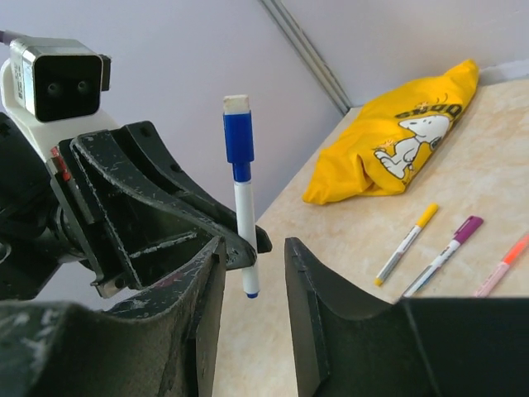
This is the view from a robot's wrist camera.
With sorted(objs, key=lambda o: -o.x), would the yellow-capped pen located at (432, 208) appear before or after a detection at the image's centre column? before
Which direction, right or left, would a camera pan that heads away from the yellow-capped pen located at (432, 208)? left
